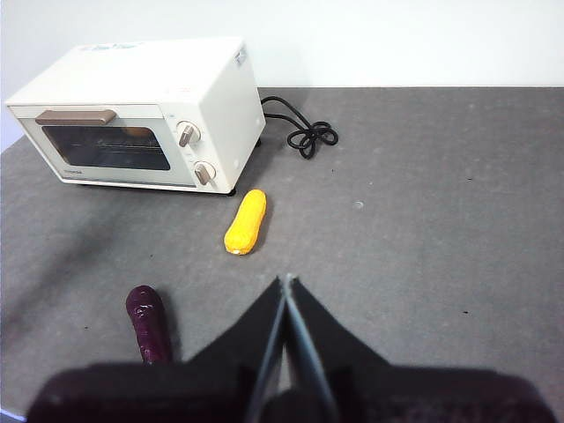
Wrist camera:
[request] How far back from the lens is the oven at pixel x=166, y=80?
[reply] 60.5 cm.
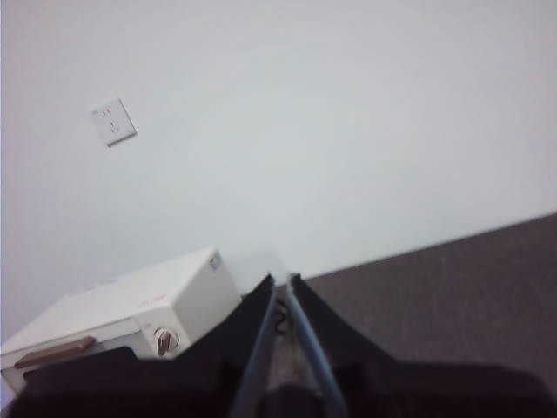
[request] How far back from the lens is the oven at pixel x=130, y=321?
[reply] 57.0 cm.
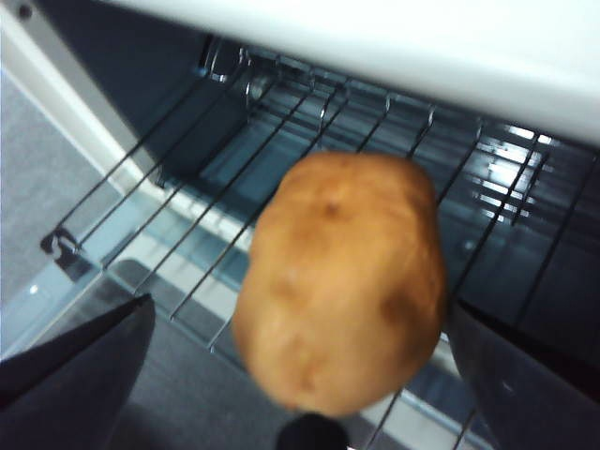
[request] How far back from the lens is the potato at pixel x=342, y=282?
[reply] 11.2 cm.
